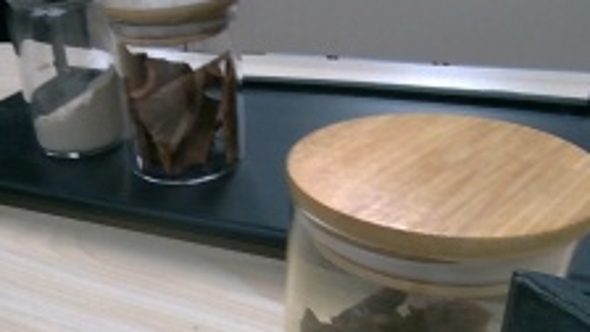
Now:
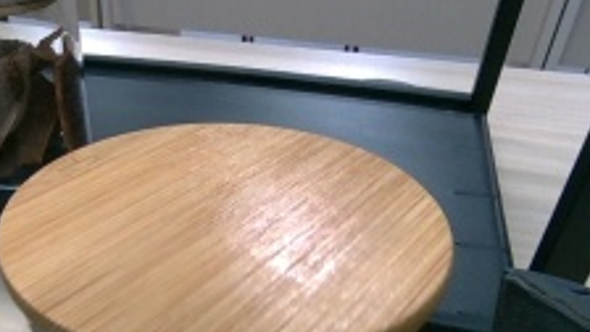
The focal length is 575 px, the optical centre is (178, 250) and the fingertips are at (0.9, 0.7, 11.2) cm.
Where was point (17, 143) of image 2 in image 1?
[185, 147]
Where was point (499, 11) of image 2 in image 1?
out of view
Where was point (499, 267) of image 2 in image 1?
out of view
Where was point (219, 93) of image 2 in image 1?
[348, 104]
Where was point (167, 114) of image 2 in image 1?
[307, 122]
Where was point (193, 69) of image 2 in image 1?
[320, 85]
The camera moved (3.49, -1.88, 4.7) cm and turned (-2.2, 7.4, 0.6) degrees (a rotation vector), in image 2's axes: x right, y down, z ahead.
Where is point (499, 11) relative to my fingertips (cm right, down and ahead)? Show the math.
Same point in image 1: out of view, so can't triangulate
Depth by eye ≈ 27.9 cm
Right of the camera ≈ 15.7 cm
Down from the camera ≈ -11.7 cm
Offset = (right, down, depth) - fingertips = (15.7, -11.7, 27.9) - (0.9, 0.7, 11.2) = (14.8, -12.4, 16.7) cm
Between the fingers? no
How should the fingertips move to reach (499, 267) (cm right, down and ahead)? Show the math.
Same point in image 1: out of view, so can't triangulate
Depth by eye ≈ 19.7 cm
Right of the camera = (x - centre x) · depth / focal length = (499 - 178) · 19.7 / 575 = 11.0 cm
Down from the camera = (y - centre y) · depth / focal length = (267 - 250) · 19.7 / 575 = 0.6 cm
Offset = (right, down, depth) - fingertips = (11.0, 0.6, 19.7) - (0.9, 0.7, 11.2) = (10.1, -0.1, 8.5) cm
Between the fingers? no
